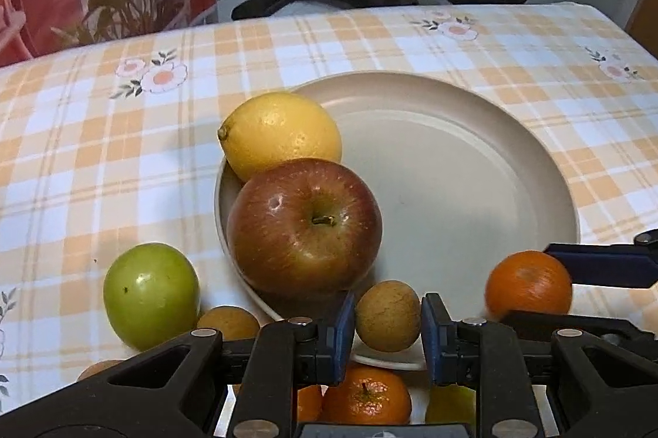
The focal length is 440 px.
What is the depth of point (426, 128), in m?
0.286
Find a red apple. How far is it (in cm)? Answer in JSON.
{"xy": [304, 223], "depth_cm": 16.5}
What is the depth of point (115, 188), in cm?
23.0
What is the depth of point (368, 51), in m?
0.350
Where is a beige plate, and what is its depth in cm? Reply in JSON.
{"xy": [467, 189], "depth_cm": 26.2}
